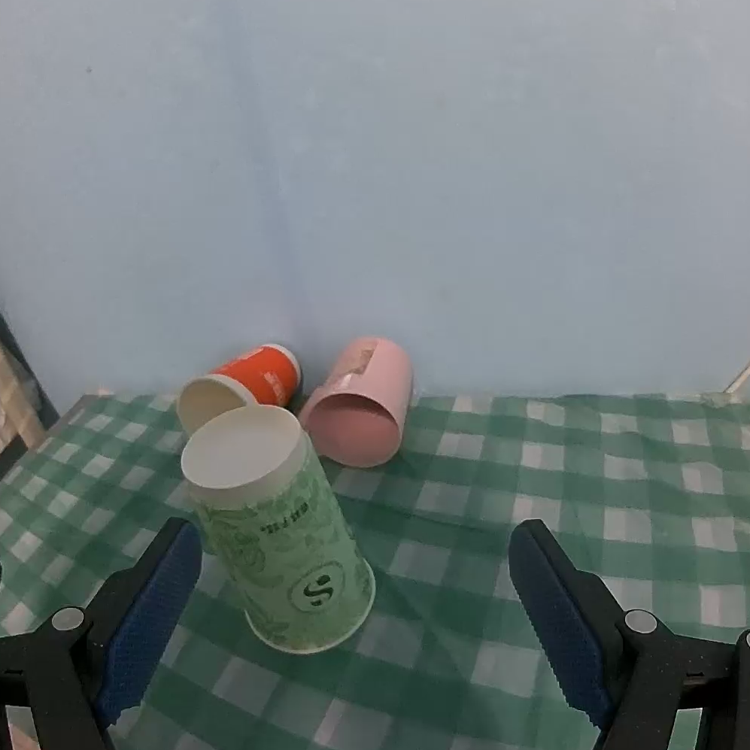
**With image rows numbered from the top starting at zero, is the row number of the orange paper cup @ x=267, y=374 larger than that of the green patterned paper cup @ x=262, y=496?**
No.

**Is the green patterned paper cup @ x=262, y=496 closest to the right or left edge of the photo?**
Left.

